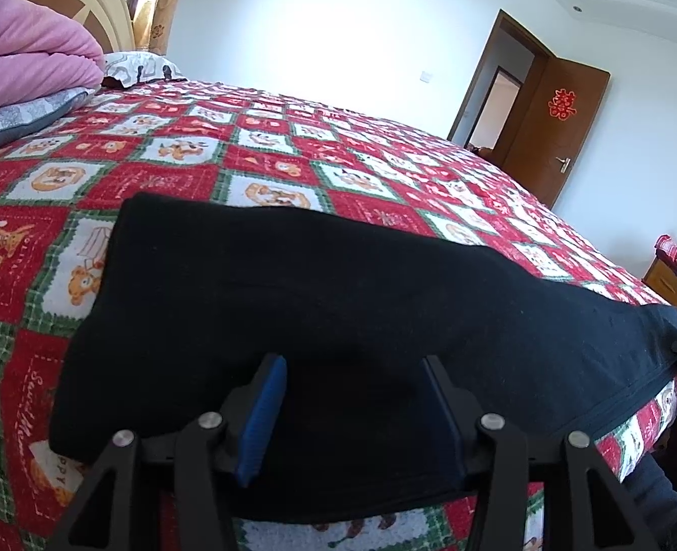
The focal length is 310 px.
**Question:** Give me the range from the camera to the brown door at (555, 130).
**Answer:** Approximately 212 cm.

**Question:** Give me the range from the camera to the spot at pixel (529, 130).
**Answer:** Approximately 242 cm.

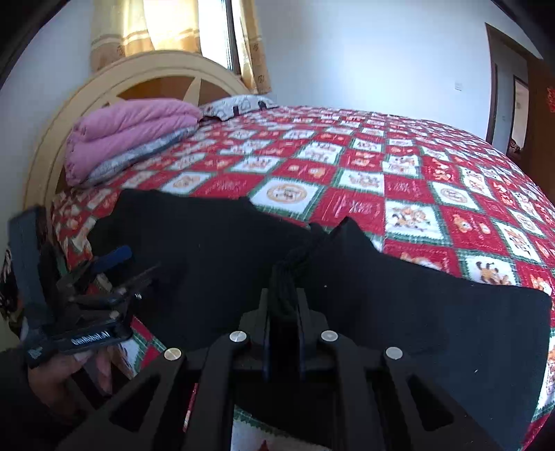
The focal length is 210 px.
**Question:** Give me the range from the camera to the spot at pixel (152, 319).
**Answer:** Approximately 17 cm.

**Question:** Give me the range from the camera to the spot at pixel (437, 210).
**Answer:** Approximately 23 cm.

